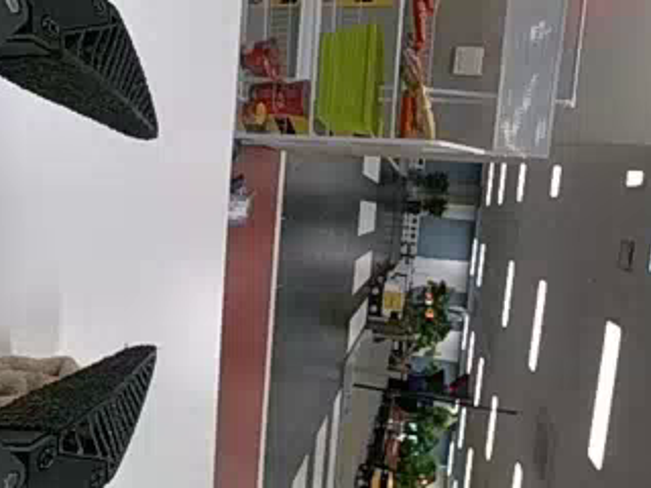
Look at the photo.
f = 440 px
the towel at 13,381 distance from lens (centimeters): 26
front-most of the point at 472,194, the point at 19,218: point at 19,218
which farther the point at 230,397 or the point at 322,306: point at 322,306
depth to the point at 346,114 (centimeters): 148
measured distance the towel at 13,381 to the point at 230,397 (centimeters): 307
depth reading for the point at 342,387 (centimeters): 650
the point at 3,212 range from camera (centimeters): 28
